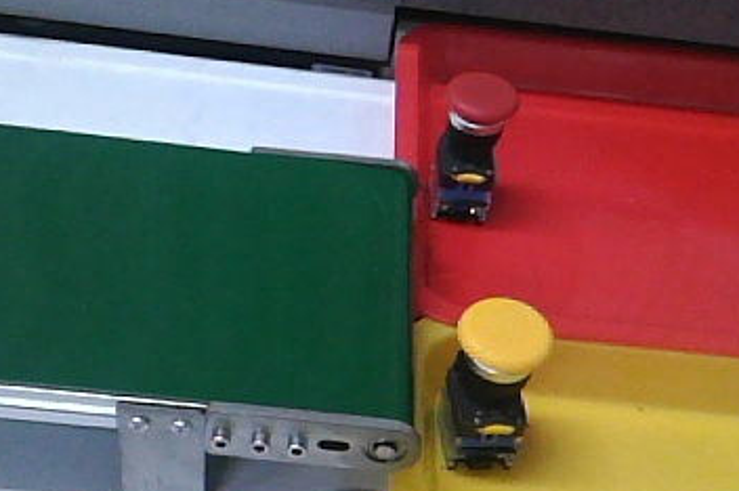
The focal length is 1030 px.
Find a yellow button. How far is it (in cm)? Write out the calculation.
Position in the image: (502, 332)
Edges: (474, 304), (537, 367)
Span in the image = √((537 − 474)² + (367 − 304)²) = 89 px
Actual span ≈ 3.6 cm
Distance from the camera = focal length × actual span ÷ span in the image = 1030 × 3.6 ÷ 89 = 41.7 cm
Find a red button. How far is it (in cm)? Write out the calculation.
Position in the image: (483, 99)
Edges: (450, 99), (517, 99)
Span in the image = 517 − 450 = 67 px
Actual span ≈ 3.4 cm
Distance from the camera = focal length × actual span ÷ span in the image = 1030 × 3.4 ÷ 67 = 52.3 cm
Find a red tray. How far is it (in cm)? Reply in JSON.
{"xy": [698, 200], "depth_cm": 59.0}
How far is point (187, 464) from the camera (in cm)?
40.2
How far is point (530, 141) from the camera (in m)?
0.615
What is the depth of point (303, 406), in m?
0.382
